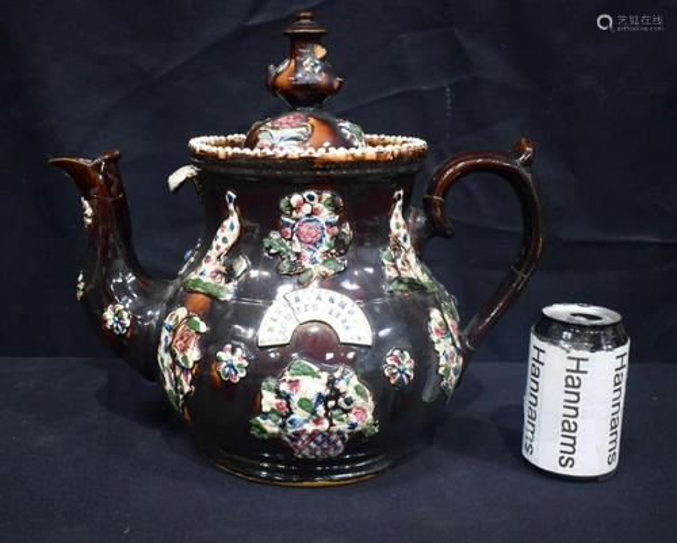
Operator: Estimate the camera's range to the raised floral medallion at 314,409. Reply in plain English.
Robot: About 38 inches.
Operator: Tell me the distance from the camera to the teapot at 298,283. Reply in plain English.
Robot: It's roughly 39 inches from the lens.
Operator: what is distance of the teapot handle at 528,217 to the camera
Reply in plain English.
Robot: Close to 41 inches.
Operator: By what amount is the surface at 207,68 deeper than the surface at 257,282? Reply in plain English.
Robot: 10 inches, approximately.
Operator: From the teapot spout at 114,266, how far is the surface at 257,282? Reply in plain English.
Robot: 5 inches or so.
